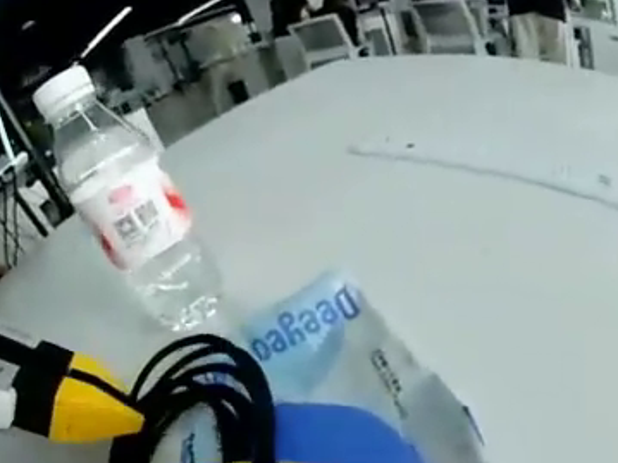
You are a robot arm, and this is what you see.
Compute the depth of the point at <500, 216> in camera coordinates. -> 24 cm
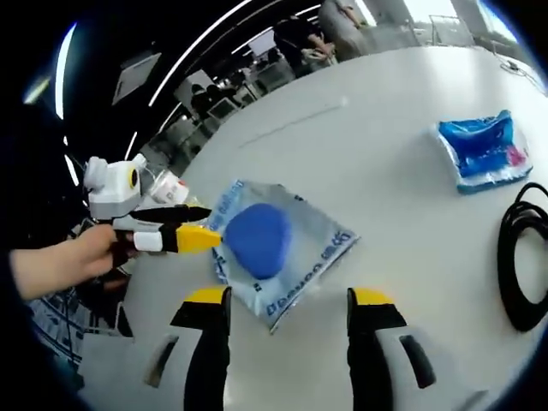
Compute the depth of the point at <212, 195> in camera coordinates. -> 37 cm
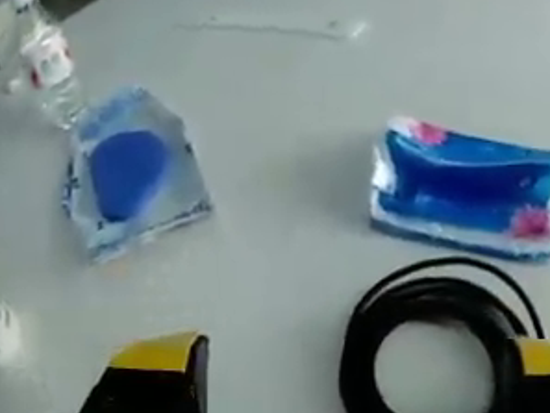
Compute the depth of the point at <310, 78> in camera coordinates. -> 39 cm
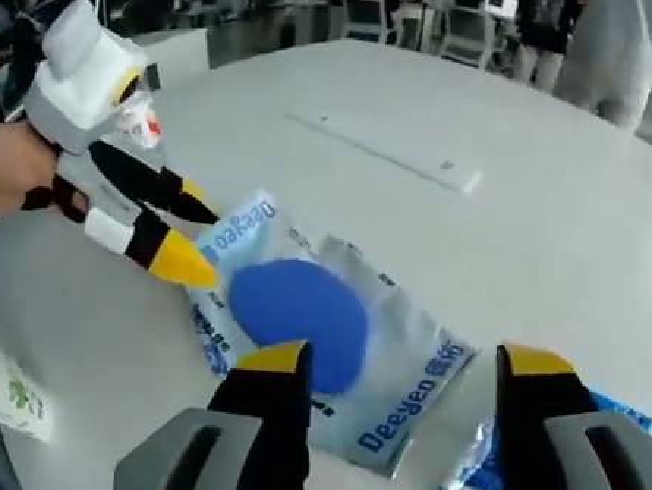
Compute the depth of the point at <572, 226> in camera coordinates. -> 26 cm
